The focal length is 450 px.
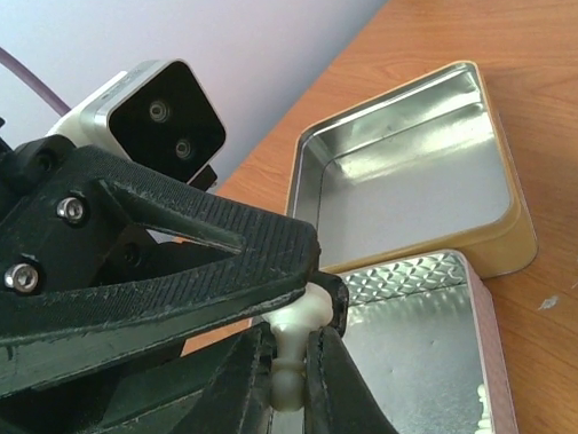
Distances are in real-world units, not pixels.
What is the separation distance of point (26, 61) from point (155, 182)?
0.494 metres

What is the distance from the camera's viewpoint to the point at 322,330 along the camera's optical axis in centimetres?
8.8

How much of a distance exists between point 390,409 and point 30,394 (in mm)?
246

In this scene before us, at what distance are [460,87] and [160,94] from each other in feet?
1.050

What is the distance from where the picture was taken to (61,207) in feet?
0.365

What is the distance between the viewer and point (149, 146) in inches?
6.46

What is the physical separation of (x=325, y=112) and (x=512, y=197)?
330 mm

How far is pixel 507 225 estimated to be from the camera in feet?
0.899

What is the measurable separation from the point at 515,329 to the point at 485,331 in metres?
0.039

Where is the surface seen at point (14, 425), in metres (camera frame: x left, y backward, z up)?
(0.065, -0.107, -0.049)

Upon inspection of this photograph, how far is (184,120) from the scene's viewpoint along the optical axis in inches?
6.79

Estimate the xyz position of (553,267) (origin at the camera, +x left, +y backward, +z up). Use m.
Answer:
(-0.173, -0.294, -0.033)

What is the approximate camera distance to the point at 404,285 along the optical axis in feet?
1.081

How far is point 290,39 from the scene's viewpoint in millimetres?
655

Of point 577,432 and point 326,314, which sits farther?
point 577,432

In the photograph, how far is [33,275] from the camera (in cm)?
10.0

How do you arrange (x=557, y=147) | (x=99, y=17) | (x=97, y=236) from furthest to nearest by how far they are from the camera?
(x=99, y=17)
(x=557, y=147)
(x=97, y=236)

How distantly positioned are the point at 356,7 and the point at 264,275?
27.68 inches

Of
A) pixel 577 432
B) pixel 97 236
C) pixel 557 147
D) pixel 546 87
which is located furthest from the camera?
pixel 546 87

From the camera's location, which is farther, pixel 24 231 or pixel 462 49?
pixel 462 49

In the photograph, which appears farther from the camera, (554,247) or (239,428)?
(554,247)

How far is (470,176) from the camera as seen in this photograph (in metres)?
0.374

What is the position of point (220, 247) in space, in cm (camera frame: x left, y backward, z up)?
(1.7, -10.9, -0.7)
